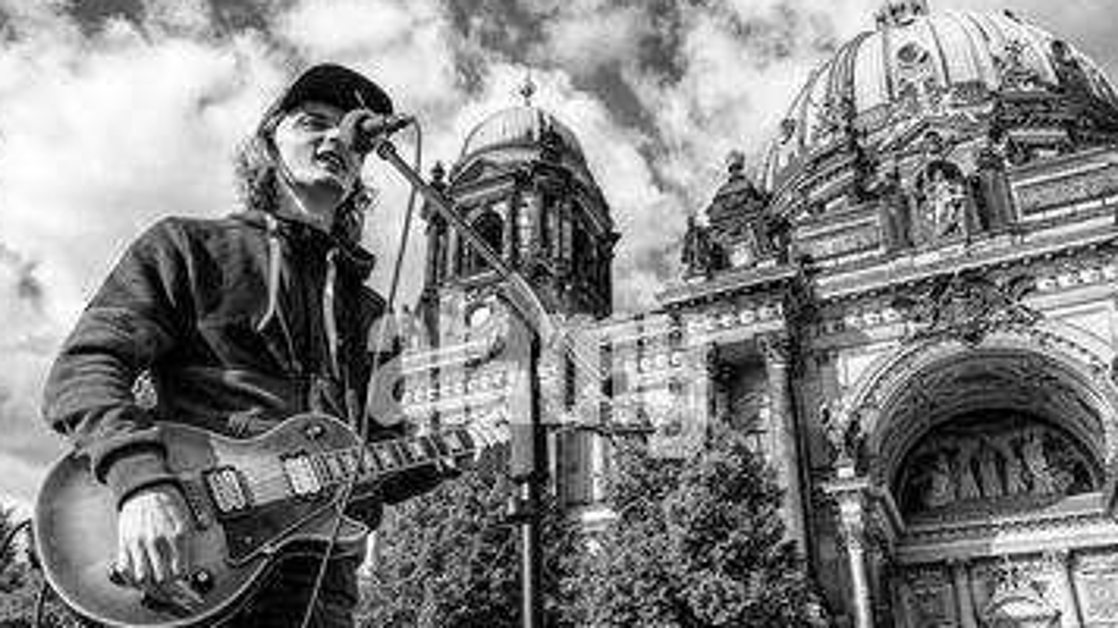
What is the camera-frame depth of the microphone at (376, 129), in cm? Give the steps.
Edge pixels: (344, 115), (414, 123)
Real size across the line of sight ≈ 23.4 cm
Size in the image = √((414 − 344)² + (123 − 115)²) = 70 px
Focal length ≈ 890 px
Distance = focal length × real size ÷ size in the image = 890 × 23.4 ÷ 70 = 297.5 cm
